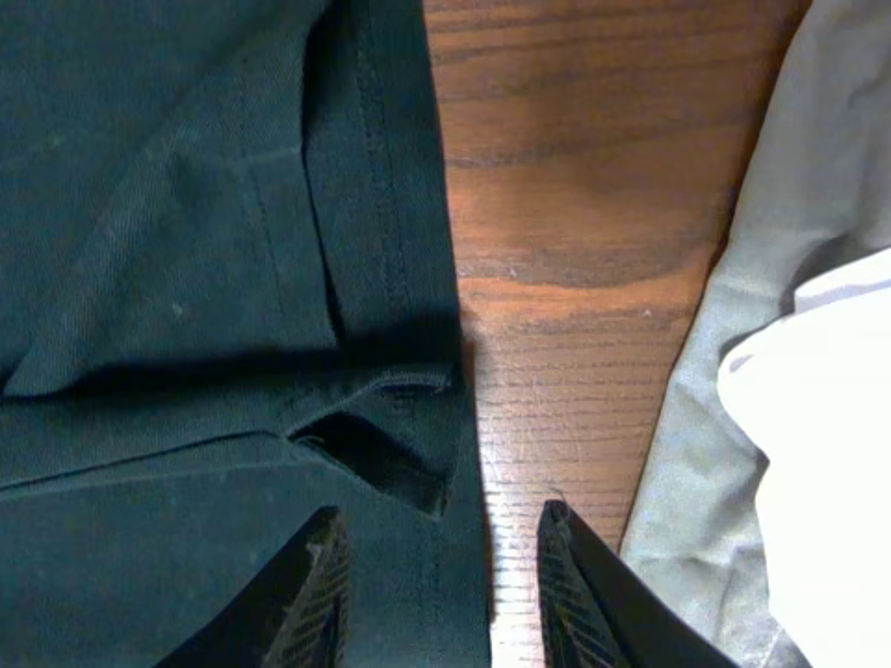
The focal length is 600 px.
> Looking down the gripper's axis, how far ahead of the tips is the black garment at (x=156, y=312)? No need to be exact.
9 cm
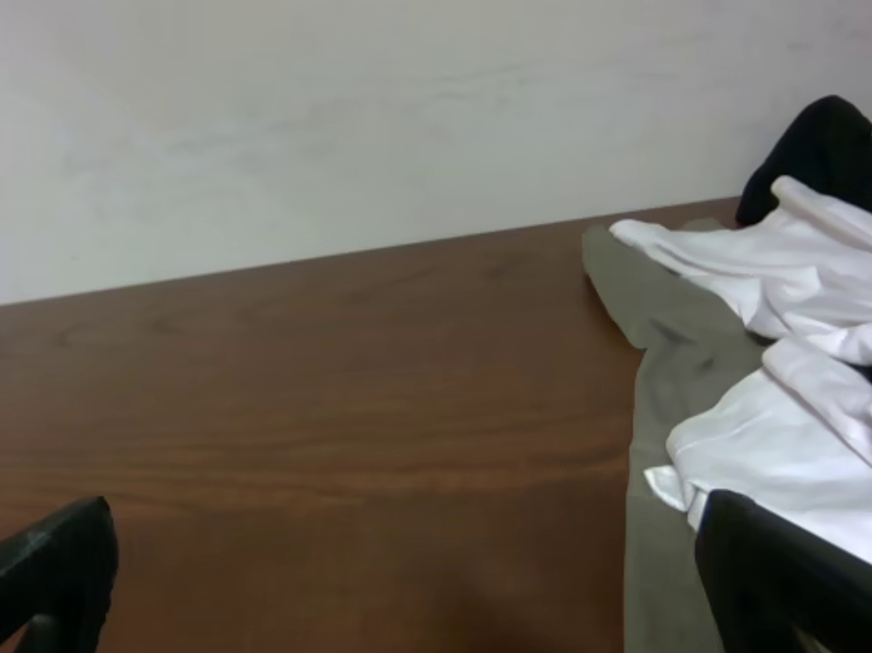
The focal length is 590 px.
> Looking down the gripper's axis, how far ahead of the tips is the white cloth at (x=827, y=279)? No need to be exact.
26 cm
